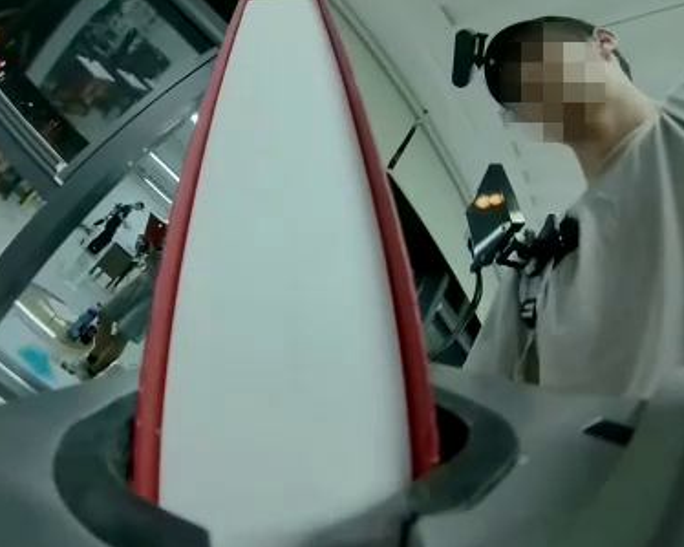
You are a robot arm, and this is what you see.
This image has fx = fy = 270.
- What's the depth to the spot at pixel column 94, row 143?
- 55 cm
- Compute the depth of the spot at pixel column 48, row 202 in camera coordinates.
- 48 cm
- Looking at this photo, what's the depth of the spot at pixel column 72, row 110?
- 52 cm
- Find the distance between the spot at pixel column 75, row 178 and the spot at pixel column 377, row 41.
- 149 cm
